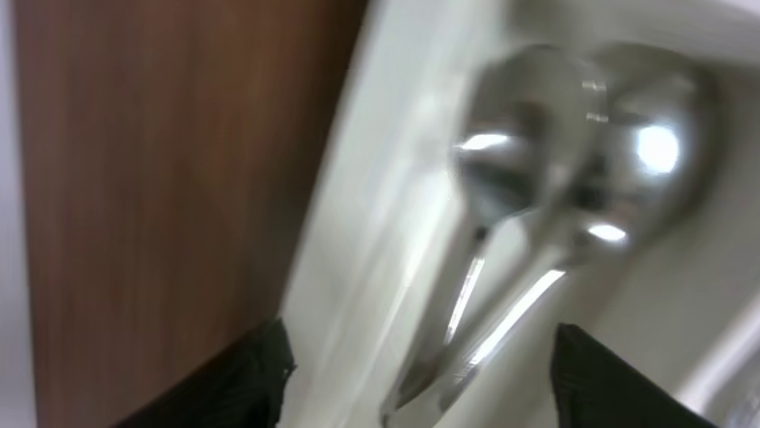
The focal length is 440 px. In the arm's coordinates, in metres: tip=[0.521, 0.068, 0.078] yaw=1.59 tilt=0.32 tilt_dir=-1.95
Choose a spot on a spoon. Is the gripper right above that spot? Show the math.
Spoon: at (538, 110)
Going straight down, the gripper lands at: (479, 213)
Gap right in the picture ≈ 0.019 m
Gap up in the picture ≈ 0.042 m
Picture right, in the arm's axes = (cos(yaw), sin(yaw)) = (cos(1.59), sin(1.59)) = (-0.019, 1.000)
Picture up, in the arm's axes = (-sin(yaw), cos(yaw)) = (-1.000, -0.019)
Move = gap right * picture right + gap up * picture up = 0.019 * (-0.019, 1.000) + 0.042 * (-1.000, -0.019) = (-0.042, 0.018) m
Target = tip + move = (0.521, 0.068) + (-0.042, 0.018) = (0.479, 0.086) m
Distance to move = sqrt((-0.042)^2 + 0.018^2) = 0.046 m
Lined up (within 0.02 m)? 0.046 >= 0.02, so no
